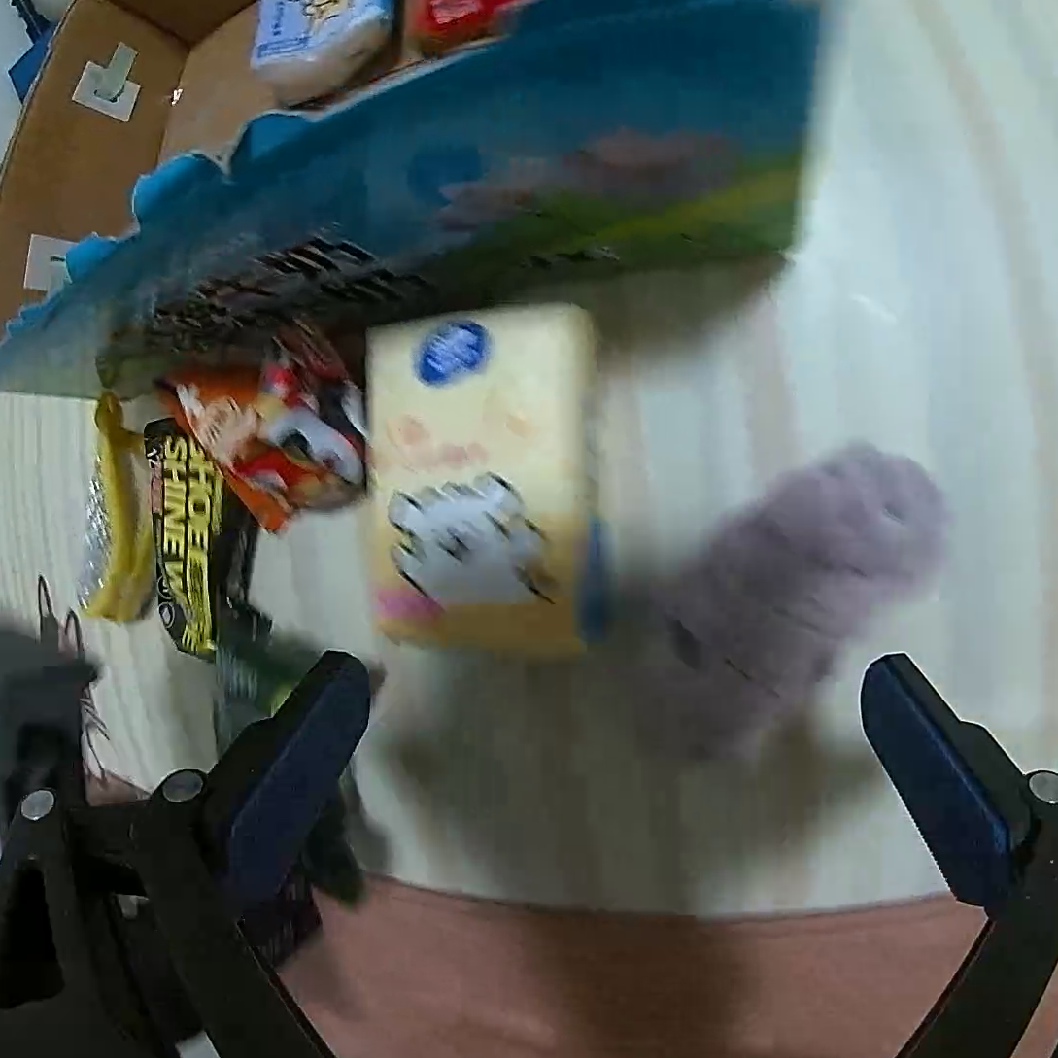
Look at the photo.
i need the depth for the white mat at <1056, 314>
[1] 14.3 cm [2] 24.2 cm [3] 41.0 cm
1

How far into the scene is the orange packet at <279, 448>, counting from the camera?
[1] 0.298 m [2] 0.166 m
2

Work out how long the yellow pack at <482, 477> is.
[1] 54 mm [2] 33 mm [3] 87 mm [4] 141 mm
3

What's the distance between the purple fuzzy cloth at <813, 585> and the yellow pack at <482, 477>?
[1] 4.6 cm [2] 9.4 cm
2

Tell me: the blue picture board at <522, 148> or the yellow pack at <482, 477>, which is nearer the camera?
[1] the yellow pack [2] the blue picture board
2

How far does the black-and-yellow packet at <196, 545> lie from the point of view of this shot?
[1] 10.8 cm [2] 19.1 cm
2

